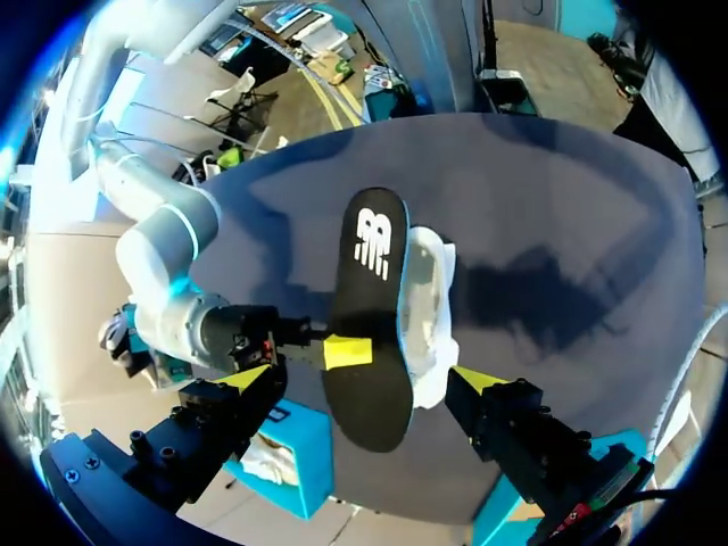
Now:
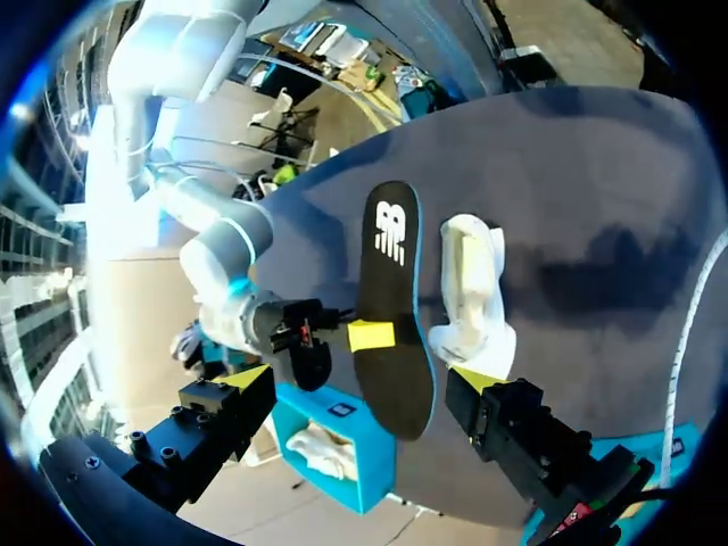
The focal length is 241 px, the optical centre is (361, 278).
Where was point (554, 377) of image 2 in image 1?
hidden
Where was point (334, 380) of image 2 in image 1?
hidden
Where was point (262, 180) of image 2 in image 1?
[206, 161]
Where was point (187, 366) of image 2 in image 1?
[114, 356]
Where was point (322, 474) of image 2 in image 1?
[260, 479]
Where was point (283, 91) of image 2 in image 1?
[249, 71]
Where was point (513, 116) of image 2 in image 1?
[484, 137]
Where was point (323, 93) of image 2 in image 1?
[286, 79]
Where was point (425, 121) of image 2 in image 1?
[392, 125]
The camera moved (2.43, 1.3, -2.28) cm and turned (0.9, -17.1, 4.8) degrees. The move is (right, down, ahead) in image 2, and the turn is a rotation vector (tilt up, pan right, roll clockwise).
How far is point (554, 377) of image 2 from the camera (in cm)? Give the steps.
Match in image 1: hidden, so can't triangulate
Depth by eye ≈ 27.6 cm
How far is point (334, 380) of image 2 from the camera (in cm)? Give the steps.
Match in image 1: hidden, so can't triangulate
Depth by eye ≈ 62.5 cm
